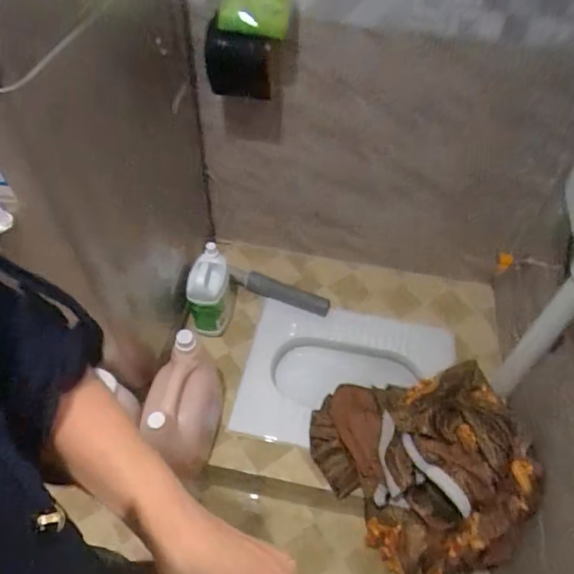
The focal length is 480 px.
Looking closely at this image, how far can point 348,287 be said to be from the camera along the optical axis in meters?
1.475

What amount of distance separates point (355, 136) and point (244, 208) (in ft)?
1.346

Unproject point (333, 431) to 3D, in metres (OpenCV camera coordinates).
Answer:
(0.106, 0.332, 1.094)

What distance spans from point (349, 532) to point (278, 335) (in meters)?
0.531

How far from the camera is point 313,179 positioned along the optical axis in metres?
1.314

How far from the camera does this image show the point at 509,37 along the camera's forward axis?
35.93 inches

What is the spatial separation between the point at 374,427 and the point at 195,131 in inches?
29.34

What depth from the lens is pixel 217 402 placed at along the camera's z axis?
1.205m

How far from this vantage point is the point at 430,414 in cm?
98.2

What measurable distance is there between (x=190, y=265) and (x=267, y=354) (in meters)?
0.332

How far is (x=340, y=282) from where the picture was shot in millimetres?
1475

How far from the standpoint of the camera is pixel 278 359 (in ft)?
4.385

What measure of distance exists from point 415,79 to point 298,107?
0.265 meters

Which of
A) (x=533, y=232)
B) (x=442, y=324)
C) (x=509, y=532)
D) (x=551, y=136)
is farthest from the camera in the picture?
(x=442, y=324)

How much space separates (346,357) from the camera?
4.325ft

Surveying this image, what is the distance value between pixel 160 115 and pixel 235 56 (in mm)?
204

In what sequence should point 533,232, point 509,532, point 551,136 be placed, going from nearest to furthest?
point 509,532, point 551,136, point 533,232

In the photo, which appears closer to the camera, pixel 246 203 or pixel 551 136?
pixel 551 136

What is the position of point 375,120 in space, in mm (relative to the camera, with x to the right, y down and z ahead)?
(211, -395, 1134)

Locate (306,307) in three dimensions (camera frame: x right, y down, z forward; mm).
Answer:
(55, 57, 1348)

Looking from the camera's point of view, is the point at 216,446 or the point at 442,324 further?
the point at 442,324

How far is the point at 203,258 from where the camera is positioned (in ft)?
3.904

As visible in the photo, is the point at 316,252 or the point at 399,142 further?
the point at 316,252
